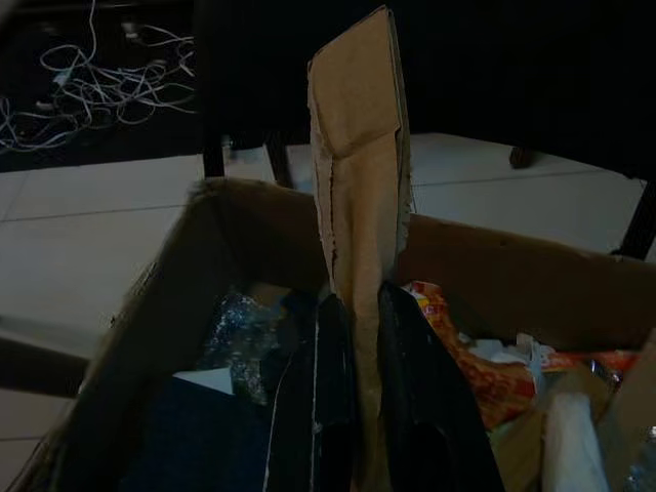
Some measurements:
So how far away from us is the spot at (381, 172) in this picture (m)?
0.117 metres
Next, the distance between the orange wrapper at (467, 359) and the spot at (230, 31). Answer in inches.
13.6 inches
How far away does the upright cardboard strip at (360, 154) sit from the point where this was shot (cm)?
12.4 centimetres
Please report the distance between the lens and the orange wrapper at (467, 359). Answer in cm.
33.0 centimetres
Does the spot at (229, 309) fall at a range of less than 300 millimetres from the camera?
no
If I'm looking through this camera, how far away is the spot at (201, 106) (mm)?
423 millimetres
